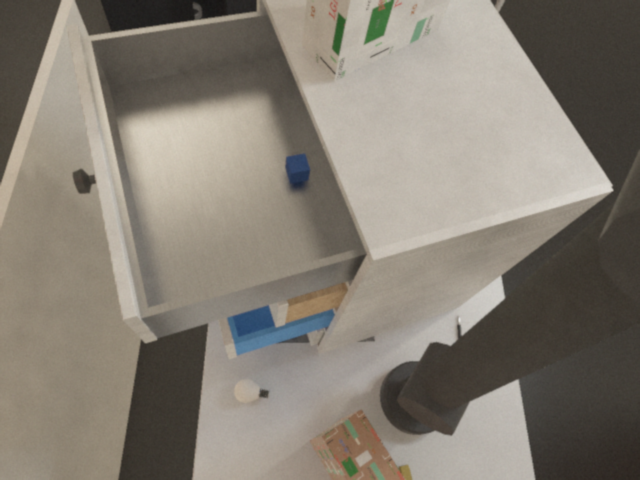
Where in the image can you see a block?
(297, 168)

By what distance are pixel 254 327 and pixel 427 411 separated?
10.96 inches

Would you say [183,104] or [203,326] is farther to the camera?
[203,326]

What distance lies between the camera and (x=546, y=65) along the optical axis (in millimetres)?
2332

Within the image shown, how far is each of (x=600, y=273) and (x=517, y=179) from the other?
0.235 metres

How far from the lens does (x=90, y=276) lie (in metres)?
1.096

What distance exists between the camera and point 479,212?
1.575 feet

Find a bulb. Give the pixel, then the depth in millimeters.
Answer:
(249, 391), 767 millimeters

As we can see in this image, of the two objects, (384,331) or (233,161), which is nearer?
(233,161)

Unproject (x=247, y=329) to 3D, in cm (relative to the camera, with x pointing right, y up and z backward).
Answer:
(-11.1, -13.7, -72.3)

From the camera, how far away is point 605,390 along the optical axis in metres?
1.678

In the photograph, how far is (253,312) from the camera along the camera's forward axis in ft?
2.413

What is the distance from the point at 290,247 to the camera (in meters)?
0.554

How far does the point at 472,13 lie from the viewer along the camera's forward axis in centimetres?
60.4

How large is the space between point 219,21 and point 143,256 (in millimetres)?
309

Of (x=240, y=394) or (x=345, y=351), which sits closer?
(x=240, y=394)

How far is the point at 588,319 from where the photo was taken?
319mm

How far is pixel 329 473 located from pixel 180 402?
0.895m

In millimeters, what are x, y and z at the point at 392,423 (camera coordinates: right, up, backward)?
(121, -307, -794)
